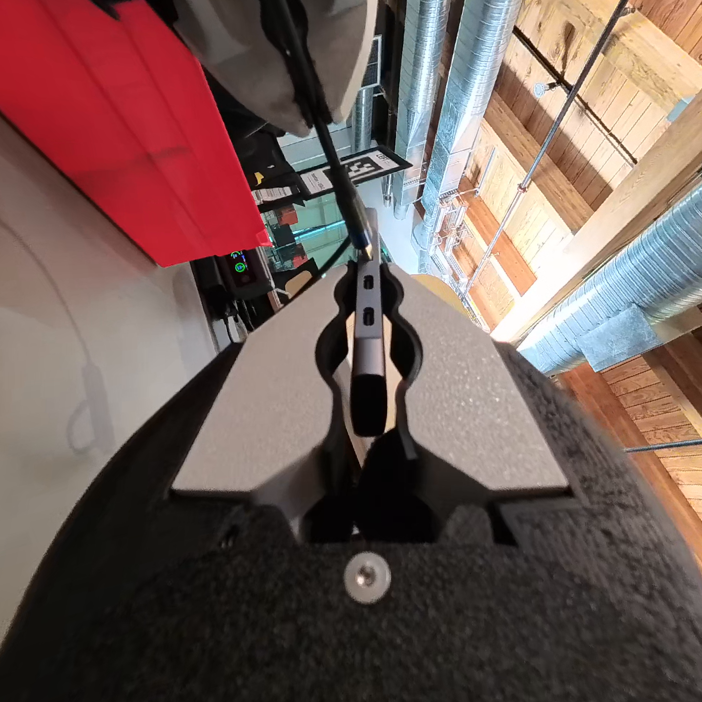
Measured point to point, the plug at (361,231) and the red bin at (82,66) are 0.18 m apart.
Seen from the camera, the plug at (361,231) lies at a depth of 0.12 m.
Of the red bin at (82,66) and the point at (364,176), the one nearer the lens is the red bin at (82,66).
In this image, the depth of the point at (472,466) is roughly 0.07 m.
The point at (30,335) and the point at (472,466) are 0.18 m apart.
The z-distance from the camera to the point at (30,335) is 0.17 m.
